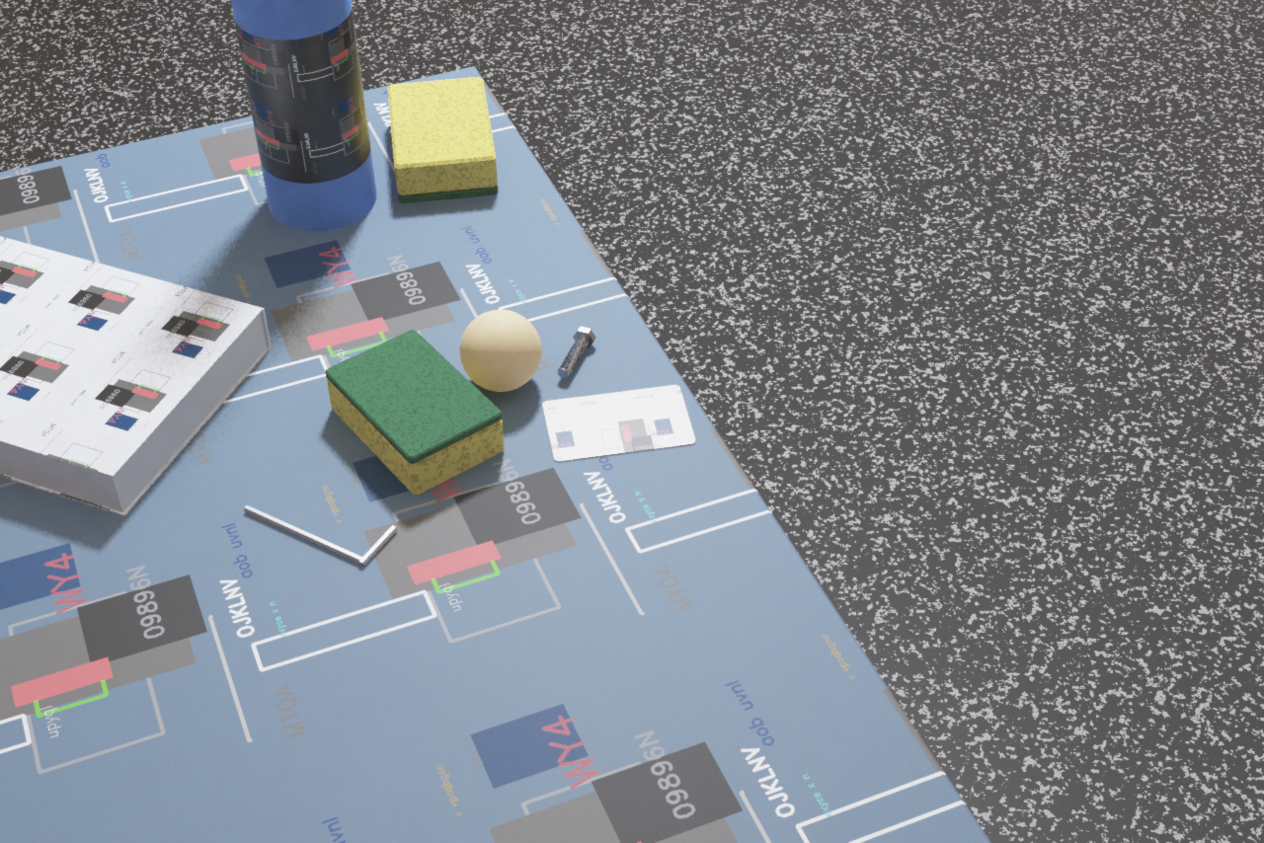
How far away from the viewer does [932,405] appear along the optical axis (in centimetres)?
203.1

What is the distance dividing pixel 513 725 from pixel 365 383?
0.251 meters

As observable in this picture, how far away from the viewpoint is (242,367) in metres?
1.103

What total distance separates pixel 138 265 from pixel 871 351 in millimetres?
1100

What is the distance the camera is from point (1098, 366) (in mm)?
2077

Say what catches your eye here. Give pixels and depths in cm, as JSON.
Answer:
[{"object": "hex key", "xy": [321, 541], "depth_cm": 99.6}, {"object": "card", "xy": [617, 422], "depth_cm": 107.0}]

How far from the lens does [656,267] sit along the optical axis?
7.302 ft

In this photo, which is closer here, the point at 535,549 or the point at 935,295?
the point at 535,549

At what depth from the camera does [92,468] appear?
999 mm

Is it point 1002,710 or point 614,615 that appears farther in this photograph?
point 1002,710

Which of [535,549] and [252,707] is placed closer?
[252,707]

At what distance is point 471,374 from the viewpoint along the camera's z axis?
1072mm

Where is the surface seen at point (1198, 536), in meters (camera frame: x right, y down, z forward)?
(0.602, 0.122, 1.874)

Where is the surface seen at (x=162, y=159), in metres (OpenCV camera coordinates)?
(-0.342, -0.191, 1.283)

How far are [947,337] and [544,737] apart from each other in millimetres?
1319

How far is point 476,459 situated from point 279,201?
28.5 cm

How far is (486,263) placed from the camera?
3.901ft

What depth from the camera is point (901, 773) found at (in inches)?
34.65
